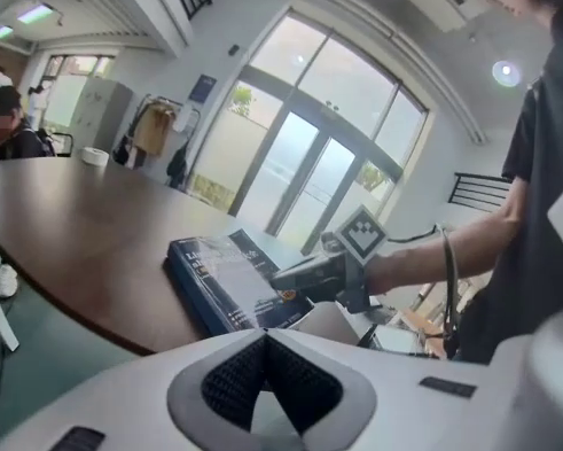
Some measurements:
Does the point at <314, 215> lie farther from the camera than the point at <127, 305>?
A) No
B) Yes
B
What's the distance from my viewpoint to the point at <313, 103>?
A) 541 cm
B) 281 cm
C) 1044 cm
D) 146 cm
B
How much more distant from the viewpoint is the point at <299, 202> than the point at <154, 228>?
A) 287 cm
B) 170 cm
A
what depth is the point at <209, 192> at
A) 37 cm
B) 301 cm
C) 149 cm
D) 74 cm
B
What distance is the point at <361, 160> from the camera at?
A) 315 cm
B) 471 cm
A
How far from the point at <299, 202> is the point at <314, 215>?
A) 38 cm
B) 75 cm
A
